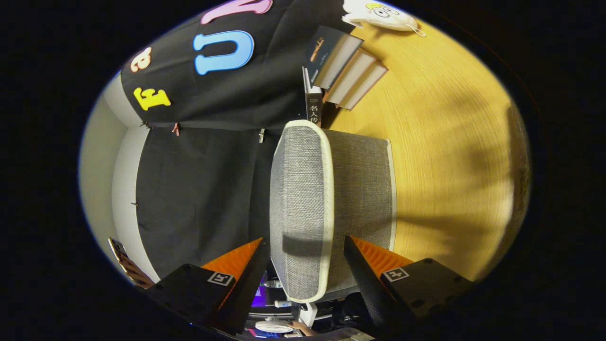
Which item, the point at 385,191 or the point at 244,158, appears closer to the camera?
the point at 385,191

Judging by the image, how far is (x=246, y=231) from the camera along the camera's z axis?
0.869 meters

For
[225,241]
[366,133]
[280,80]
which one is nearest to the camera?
[366,133]

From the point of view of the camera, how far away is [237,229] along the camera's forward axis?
85.6cm

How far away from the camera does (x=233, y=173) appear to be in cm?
94.1

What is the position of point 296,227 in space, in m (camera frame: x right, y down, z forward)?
(-0.010, 0.057, 0.144)

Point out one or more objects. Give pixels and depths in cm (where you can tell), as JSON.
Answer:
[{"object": "grey fabric storage box", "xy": [326, 208], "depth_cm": 14.0}, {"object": "wooden table", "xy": [450, 141]}]

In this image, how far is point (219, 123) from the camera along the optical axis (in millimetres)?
941

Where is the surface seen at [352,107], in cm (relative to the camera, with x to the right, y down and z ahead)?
(11.2, -19.6, 33.9)

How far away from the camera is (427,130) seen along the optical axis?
0.166 metres

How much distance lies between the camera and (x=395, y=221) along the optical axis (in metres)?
0.218

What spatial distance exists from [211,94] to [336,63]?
2.692 feet

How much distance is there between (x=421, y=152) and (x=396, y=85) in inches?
6.11

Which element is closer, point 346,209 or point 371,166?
point 346,209

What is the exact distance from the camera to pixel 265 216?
0.921 metres

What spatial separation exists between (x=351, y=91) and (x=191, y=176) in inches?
42.92

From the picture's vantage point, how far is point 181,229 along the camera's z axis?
743 millimetres

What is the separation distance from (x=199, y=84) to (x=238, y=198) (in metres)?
0.851
